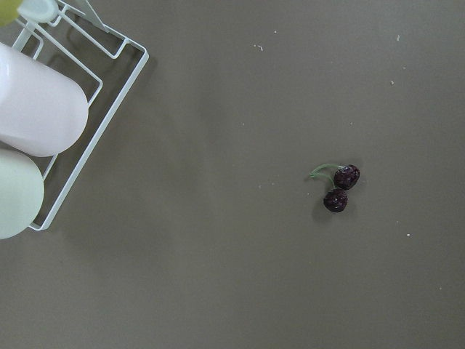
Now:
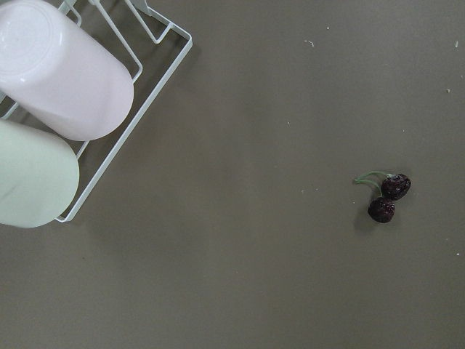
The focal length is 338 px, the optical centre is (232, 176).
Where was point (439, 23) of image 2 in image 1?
[381, 19]
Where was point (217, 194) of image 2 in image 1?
[181, 194]
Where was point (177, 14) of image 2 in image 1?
[133, 28]
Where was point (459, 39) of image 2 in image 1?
[401, 33]
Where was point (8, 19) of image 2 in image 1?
out of view
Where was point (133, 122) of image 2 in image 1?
[98, 133]
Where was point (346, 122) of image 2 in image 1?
[297, 119]
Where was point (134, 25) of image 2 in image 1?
[93, 42]
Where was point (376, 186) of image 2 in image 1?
[329, 178]
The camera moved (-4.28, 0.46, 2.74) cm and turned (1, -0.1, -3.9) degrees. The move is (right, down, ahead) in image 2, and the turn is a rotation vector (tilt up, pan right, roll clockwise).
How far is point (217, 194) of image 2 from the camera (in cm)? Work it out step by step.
In image 1: (181, 194)
Lens distortion: small
With the camera's turn undone = (181, 194) rotated by (-1, 0.1, 3.9) degrees = (180, 196)
Disparity in x = 180 - 217 = -37 px
Pixels from centre = 180 - 232 = -52 px
Depth = (focal length × move right - pixels from centre × move ahead) / disparity = (338 × (-4.28) - (-52) × 2.74) / (-37) = (-1446.64 - (-142.48)) / (-37) = -1304.16 / (-37) = 35.2 cm
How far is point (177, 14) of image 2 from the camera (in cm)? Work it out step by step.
In image 1: (133, 28)
Lens distortion: small
With the camera's turn undone = (133, 28) rotated by (-1, 0.1, 3.9) degrees = (144, 29)
Disparity in x = 144 - 177 = -33 px
Pixels from centre = 144 - 232 = -88 px
Depth = (focal length × move right - pixels from centre × move ahead) / disparity = (338 × (-4.28) - (-88) × 2.74) / (-33) = (-1446.64 - (-241.12)) / (-33) = -1205.52 / (-33) = 36.5 cm
